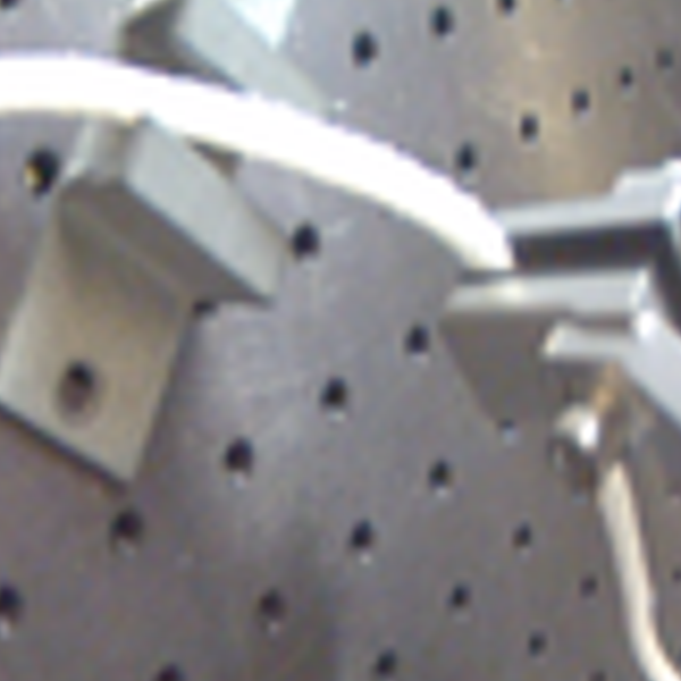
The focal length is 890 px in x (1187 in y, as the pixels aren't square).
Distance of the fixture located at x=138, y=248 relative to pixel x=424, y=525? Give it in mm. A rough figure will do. Somewhere around 87 millimeters.
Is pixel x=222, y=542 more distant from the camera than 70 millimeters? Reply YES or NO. YES
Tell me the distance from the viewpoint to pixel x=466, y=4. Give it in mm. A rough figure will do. Depth: 199 millimeters.
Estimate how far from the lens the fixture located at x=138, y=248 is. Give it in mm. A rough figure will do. I'd estimate 141 millimeters.
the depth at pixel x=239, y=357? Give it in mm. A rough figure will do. Its depth is about 163 millimeters.
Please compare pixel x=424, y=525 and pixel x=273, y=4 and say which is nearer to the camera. It looks like pixel x=273, y=4 is nearer.
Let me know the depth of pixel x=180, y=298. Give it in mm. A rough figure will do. 151 millimeters or so.
